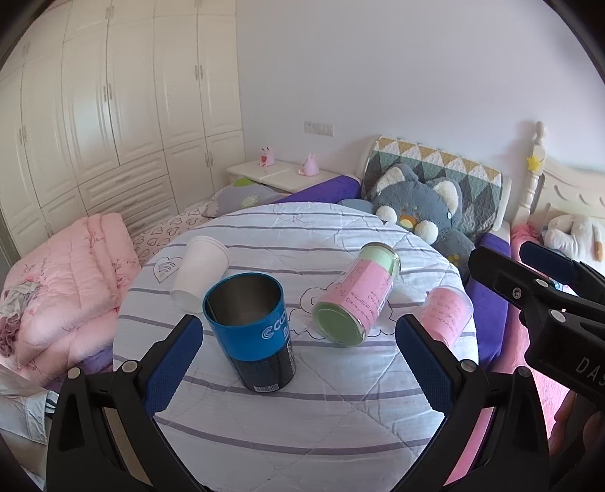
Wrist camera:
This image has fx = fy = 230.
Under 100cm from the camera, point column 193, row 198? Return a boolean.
false

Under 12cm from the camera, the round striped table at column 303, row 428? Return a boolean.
false

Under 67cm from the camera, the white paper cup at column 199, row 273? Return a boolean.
true

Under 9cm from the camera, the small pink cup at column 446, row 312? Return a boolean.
false

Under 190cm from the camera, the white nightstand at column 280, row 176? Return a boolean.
true

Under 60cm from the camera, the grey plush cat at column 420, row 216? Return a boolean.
false

